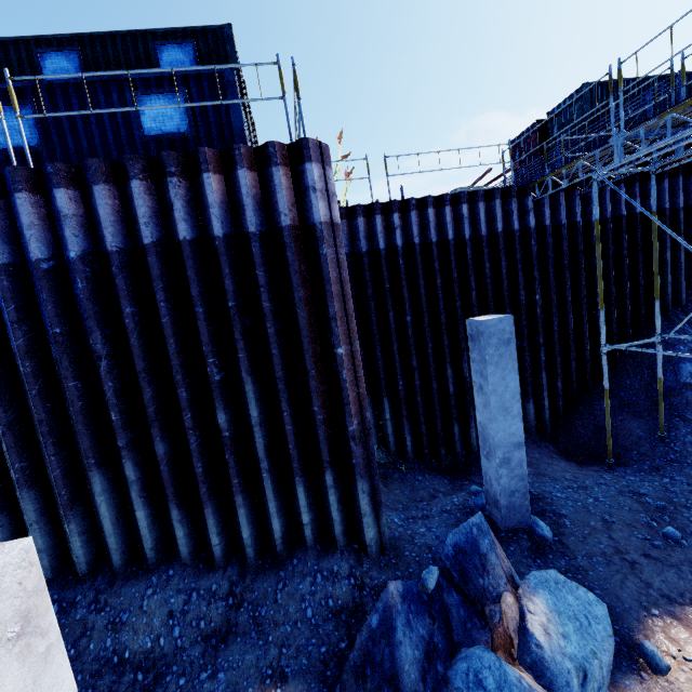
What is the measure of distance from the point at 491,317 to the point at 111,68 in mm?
11327

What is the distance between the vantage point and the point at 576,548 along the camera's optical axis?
6.39 m

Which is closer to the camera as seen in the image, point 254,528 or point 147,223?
point 147,223

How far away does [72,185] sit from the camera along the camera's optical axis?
4891mm

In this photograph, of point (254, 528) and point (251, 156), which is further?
point (254, 528)

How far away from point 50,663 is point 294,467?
4.41m

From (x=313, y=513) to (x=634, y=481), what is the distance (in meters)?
7.60

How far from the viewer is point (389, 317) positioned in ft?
31.9

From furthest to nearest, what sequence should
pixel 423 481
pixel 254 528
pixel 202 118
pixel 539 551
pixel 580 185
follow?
pixel 580 185, pixel 423 481, pixel 202 118, pixel 539 551, pixel 254 528

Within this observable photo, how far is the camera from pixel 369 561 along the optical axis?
19.7 ft

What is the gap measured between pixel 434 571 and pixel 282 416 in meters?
2.97

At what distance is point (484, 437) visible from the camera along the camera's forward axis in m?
6.88

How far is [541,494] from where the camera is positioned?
804 cm

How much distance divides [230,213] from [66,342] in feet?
10.0

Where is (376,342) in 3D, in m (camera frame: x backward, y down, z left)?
(-9.76, -0.11, -0.87)

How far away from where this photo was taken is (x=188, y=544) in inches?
222

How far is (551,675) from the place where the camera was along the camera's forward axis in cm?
374

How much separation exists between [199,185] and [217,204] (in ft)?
1.30

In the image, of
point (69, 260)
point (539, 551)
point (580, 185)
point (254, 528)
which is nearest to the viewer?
point (69, 260)

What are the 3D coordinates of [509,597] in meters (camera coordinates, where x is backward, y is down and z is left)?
(-4.40, 3.20, -2.08)

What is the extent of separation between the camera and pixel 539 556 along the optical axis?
632 centimetres

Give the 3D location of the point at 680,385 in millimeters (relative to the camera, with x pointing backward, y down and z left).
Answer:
(-9711, 1108, -9392)

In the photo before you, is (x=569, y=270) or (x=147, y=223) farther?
(x=569, y=270)
